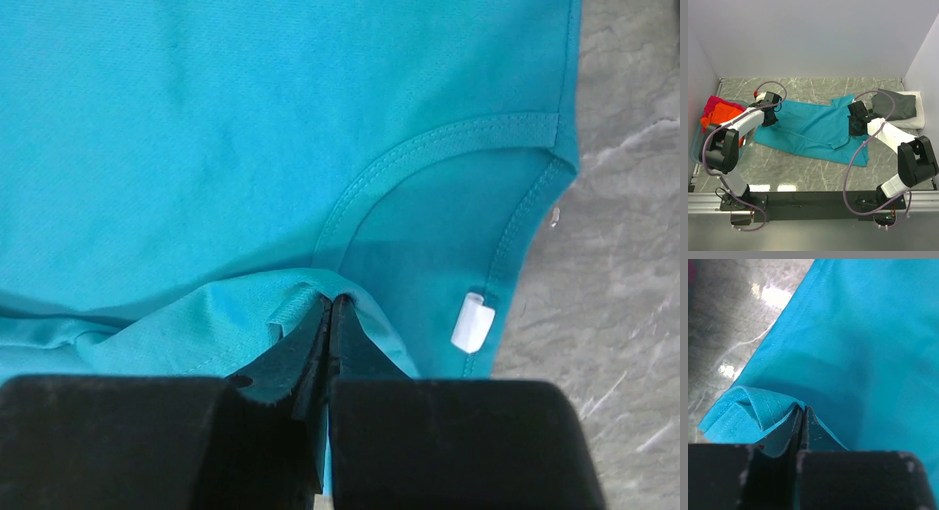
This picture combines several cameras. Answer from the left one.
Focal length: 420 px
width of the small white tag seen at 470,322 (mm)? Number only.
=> 15
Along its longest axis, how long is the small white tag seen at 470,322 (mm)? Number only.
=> 27
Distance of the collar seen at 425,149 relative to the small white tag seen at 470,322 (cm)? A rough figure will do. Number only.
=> 8
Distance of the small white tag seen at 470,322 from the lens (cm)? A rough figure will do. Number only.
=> 19
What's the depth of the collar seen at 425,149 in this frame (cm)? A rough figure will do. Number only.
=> 18
